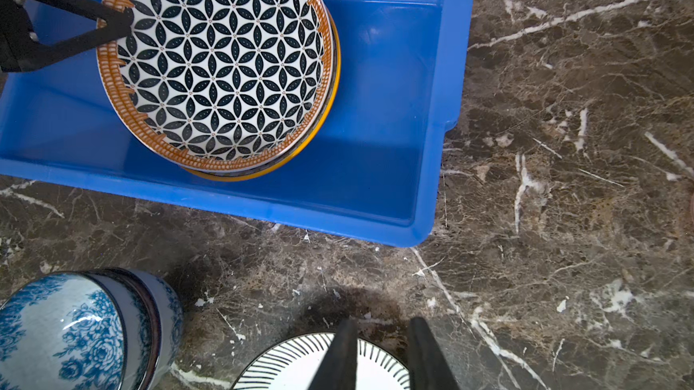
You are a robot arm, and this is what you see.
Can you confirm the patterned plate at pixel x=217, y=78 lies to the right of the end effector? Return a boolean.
False
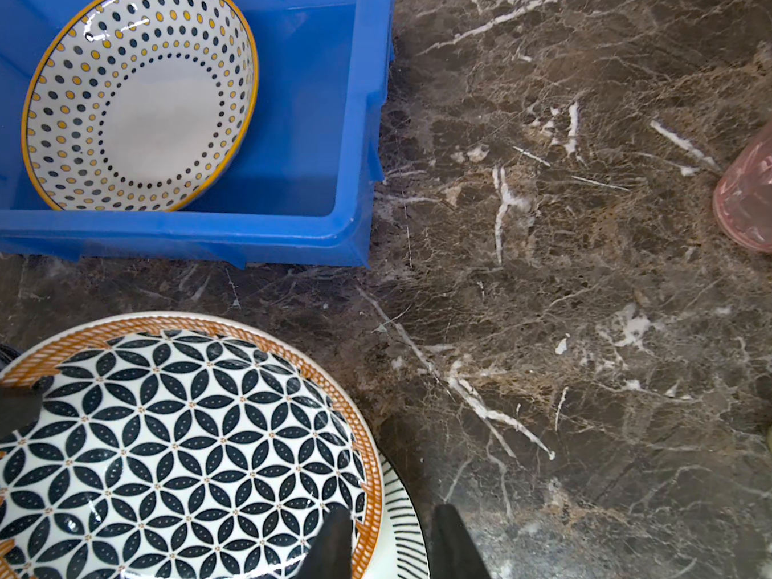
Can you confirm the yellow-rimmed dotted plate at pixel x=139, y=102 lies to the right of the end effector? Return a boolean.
False
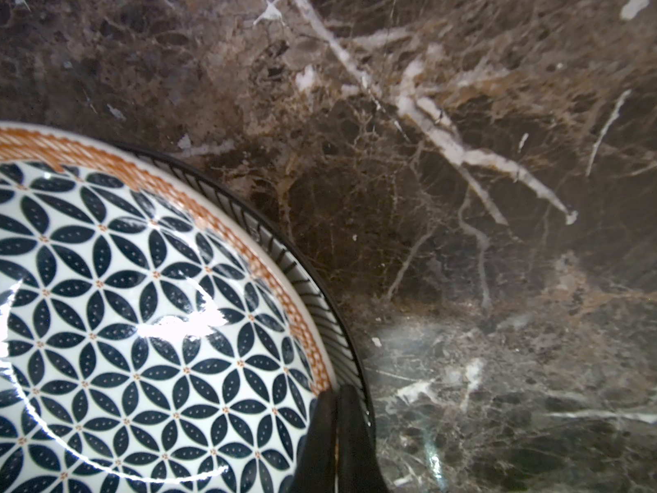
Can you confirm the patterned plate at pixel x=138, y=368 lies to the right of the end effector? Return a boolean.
False
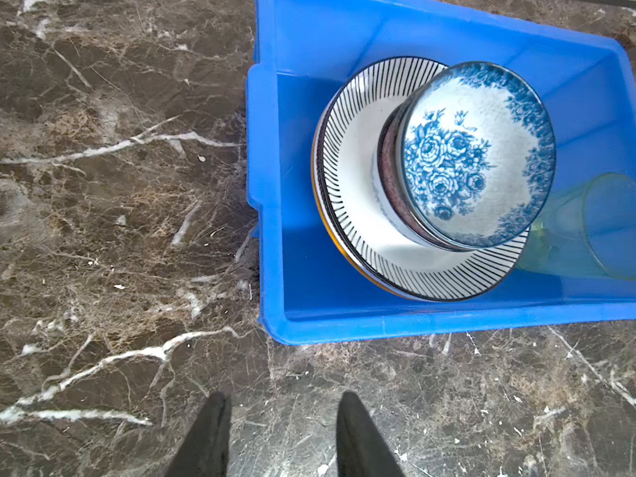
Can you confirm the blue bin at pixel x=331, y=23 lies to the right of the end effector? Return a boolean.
True
